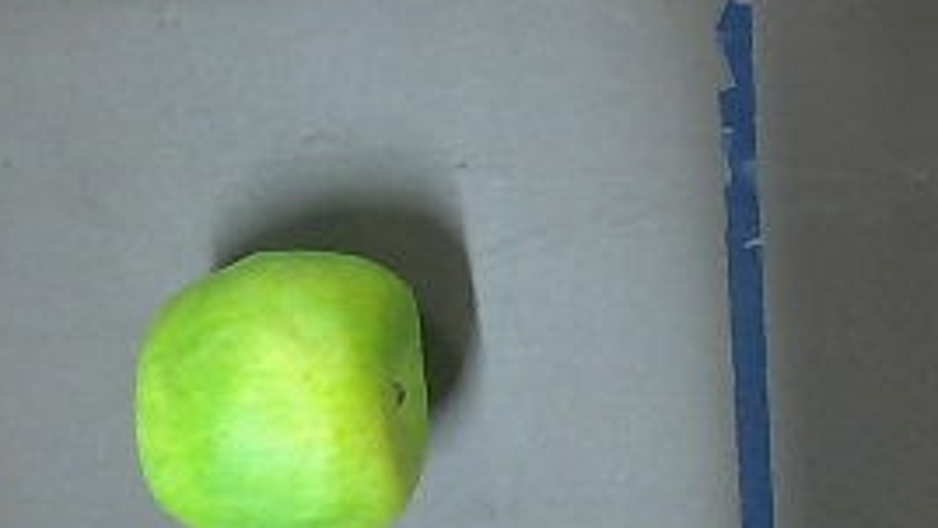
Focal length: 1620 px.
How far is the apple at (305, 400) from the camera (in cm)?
41.2
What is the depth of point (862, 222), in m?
0.46
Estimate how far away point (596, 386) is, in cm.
47.2
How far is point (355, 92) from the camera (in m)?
0.46
